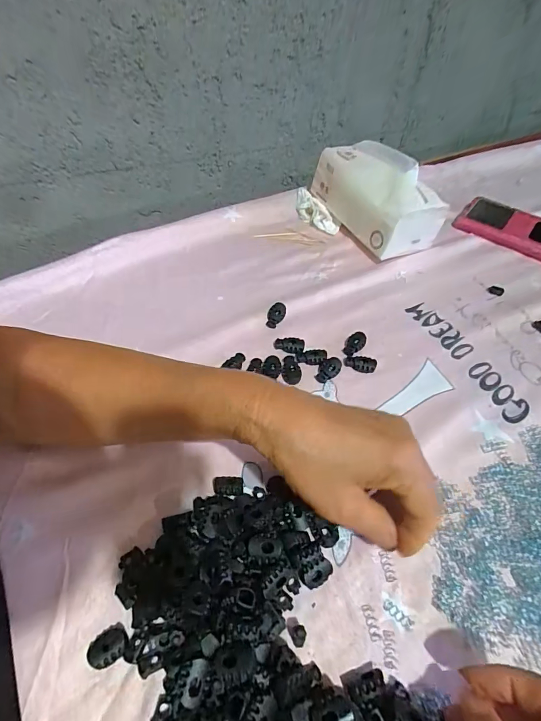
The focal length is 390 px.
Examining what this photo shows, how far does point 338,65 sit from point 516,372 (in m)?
0.665

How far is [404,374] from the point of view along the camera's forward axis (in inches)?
14.73

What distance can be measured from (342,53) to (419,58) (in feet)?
0.677

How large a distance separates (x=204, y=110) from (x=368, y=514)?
28.33 inches

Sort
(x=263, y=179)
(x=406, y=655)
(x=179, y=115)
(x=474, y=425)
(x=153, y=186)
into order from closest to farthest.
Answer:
(x=406, y=655) → (x=474, y=425) → (x=179, y=115) → (x=153, y=186) → (x=263, y=179)

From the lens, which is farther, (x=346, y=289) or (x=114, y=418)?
(x=346, y=289)

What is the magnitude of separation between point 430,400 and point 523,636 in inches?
6.98

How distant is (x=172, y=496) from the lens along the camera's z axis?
290 mm

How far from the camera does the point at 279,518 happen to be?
275mm

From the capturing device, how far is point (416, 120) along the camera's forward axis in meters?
0.890

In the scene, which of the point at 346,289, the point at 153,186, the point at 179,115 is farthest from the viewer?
the point at 153,186

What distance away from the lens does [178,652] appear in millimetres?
224

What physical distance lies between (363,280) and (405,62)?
2.089 ft

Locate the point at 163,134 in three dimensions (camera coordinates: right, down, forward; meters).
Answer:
(-0.187, -0.397, 0.675)

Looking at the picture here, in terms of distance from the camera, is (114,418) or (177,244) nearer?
(114,418)

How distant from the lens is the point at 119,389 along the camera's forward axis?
25.2 cm

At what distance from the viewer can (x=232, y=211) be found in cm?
50.7

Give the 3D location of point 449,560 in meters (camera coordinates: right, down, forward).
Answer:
(0.126, 0.140, 0.271)

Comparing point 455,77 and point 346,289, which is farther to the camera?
point 455,77

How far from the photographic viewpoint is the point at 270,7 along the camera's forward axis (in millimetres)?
616

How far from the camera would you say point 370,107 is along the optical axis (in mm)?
804

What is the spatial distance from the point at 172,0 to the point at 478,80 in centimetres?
70.3

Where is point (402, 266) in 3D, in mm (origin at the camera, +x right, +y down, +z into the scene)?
(160, -114, 467)
